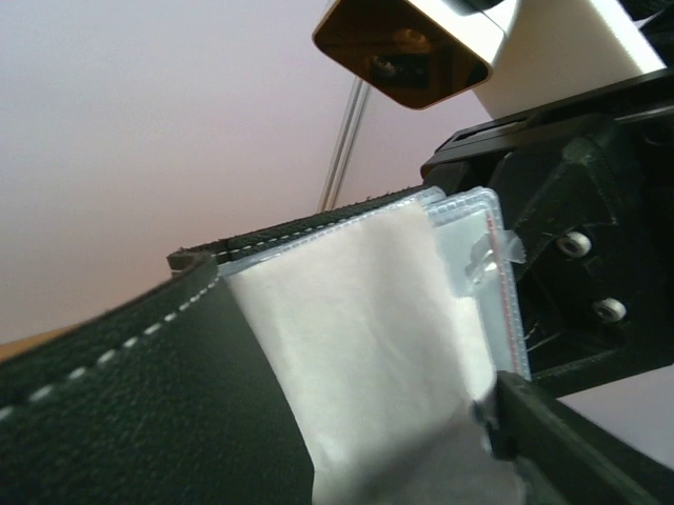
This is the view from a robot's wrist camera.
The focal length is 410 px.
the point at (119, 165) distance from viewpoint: 550 mm
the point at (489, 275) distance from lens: 87 mm
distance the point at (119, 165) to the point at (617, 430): 890 mm
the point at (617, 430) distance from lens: 694 mm
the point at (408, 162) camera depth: 842 mm
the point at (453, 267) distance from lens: 83 mm
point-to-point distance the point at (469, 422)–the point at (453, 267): 31 mm
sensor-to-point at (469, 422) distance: 81 mm
